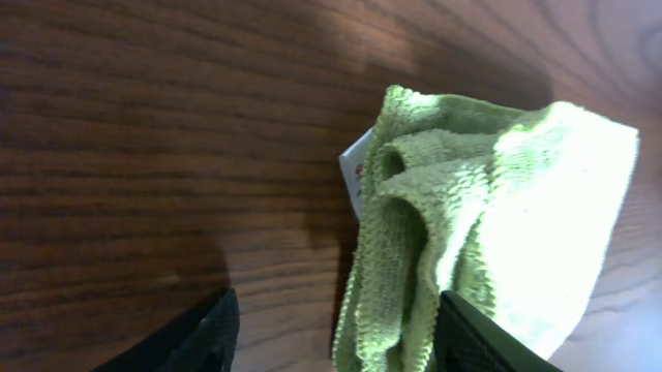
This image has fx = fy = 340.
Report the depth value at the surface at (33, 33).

6.9 cm

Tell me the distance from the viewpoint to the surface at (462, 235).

9.1 cm

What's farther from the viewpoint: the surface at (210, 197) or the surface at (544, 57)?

The surface at (544, 57)

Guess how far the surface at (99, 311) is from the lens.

8.1 cm

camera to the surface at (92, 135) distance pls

7.7 cm

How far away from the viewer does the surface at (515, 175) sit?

9.5 cm

